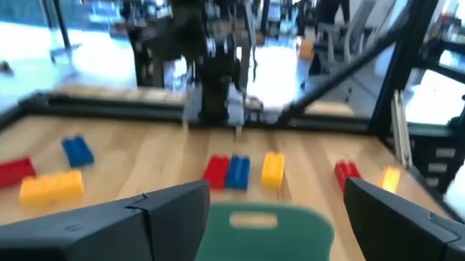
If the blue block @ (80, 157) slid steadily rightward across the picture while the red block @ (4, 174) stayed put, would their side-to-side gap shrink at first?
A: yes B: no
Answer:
B: no
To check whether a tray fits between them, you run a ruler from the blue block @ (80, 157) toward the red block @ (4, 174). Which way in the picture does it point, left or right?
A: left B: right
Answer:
A: left
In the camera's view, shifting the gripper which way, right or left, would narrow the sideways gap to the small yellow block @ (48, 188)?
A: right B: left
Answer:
B: left
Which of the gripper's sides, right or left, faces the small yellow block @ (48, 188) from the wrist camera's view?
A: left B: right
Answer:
A: left
